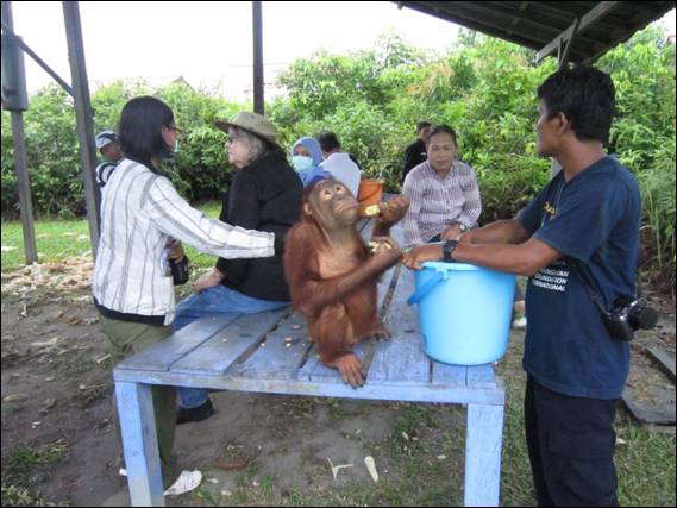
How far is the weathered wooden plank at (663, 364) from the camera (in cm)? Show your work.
Edges: (645, 348), (675, 379)
Physical span ≈ 32.6 cm
Span in the image = √((675 - 645)² + (379 - 348)²) = 43 px
Focal length ≈ 520 px
Depth = focal length · physical span / span in the image = 520 · 32.6 / 43 = 394.2 cm
